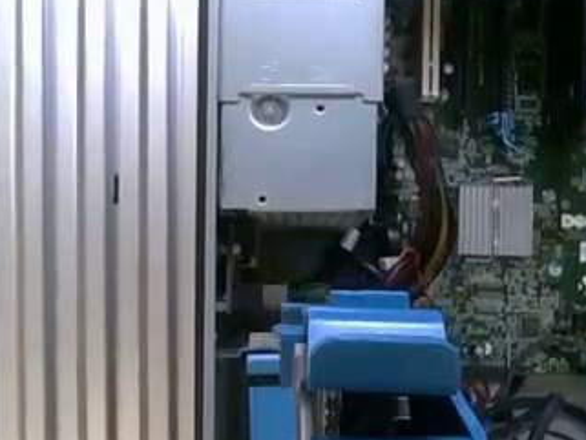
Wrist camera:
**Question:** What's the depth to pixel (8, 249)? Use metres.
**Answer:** Approximately 0.443 m.

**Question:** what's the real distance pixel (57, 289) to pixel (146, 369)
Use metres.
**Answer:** Approximately 0.074 m.

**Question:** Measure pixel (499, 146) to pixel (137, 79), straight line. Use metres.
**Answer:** Approximately 0.224 m.

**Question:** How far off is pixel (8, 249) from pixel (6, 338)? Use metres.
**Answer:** Approximately 0.055 m.

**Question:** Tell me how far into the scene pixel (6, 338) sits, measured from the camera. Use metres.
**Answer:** Approximately 0.437 m.

